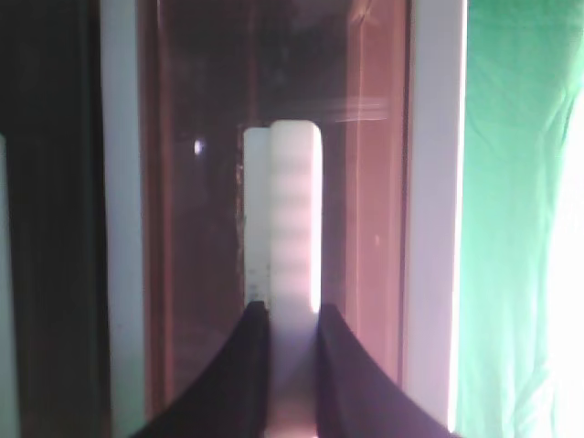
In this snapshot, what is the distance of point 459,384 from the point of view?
0.372m

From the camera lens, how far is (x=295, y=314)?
0.330 feet

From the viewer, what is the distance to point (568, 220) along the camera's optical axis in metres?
0.346

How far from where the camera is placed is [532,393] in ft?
1.200

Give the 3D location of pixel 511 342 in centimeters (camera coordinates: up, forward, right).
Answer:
(-9.7, 36.0, 17.3)

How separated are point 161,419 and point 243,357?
0.072 ft

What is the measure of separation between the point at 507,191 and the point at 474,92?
8.0 centimetres

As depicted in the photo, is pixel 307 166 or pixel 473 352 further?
pixel 473 352

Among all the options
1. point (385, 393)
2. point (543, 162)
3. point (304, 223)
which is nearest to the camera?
point (385, 393)

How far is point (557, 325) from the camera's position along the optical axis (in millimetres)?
356

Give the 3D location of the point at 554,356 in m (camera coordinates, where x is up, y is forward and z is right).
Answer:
(-0.108, 0.360, 0.206)

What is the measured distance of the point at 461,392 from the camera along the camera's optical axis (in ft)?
1.224

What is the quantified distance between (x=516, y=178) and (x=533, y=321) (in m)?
0.113

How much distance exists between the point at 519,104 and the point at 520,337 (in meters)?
0.181

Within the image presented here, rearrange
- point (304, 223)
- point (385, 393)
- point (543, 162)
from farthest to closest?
point (543, 162)
point (304, 223)
point (385, 393)

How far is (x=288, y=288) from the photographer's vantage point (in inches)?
3.91

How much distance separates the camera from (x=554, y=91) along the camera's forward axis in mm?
332

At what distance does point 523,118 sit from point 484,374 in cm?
20.3

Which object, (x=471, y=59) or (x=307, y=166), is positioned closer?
(x=307, y=166)

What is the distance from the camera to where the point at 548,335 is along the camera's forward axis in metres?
0.357

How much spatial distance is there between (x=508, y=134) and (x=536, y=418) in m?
0.228

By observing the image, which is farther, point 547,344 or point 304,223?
point 547,344

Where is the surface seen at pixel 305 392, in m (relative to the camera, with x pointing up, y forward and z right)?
(-0.039, 0.102, 0.003)
